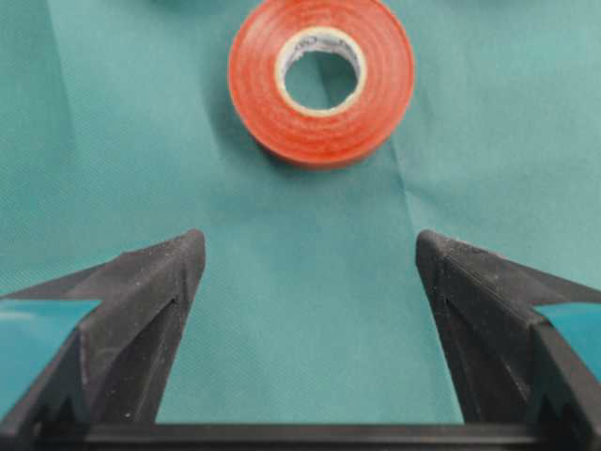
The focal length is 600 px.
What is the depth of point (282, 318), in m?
0.25
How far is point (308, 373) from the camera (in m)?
0.25
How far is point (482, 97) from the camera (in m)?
0.26
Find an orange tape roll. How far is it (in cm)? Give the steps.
Position in the image: (360, 30)
Opposite edges: (229, 84), (412, 84)
Apparent size = 412 - 229 = 183 px
True size ≈ 7.3 cm
Distance = focal length × true size / apparent size = 600 × 7.3 / 183 = 23.9 cm
